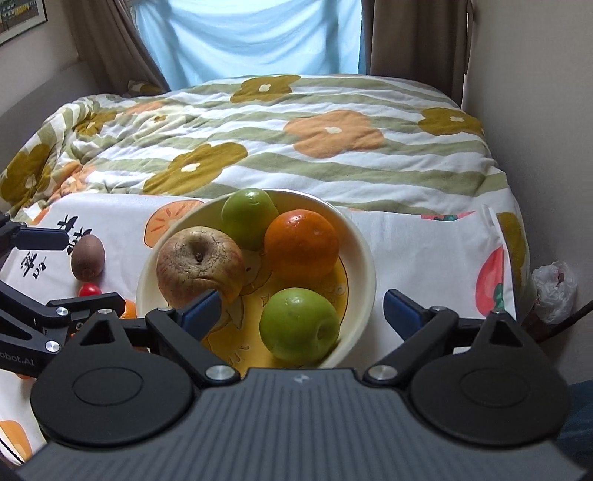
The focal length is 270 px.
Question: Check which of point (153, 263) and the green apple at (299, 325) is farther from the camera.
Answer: point (153, 263)

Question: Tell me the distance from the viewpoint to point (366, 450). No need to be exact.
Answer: approximately 35 millimeters

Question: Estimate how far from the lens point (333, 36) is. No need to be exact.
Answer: approximately 1172 millimeters

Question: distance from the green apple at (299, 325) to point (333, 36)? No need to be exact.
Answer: approximately 1464 millimeters

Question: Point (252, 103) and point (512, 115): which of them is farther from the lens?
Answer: point (252, 103)

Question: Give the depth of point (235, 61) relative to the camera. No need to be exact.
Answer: approximately 1314 millimeters

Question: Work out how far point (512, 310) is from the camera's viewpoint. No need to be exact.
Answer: approximately 149 millimeters

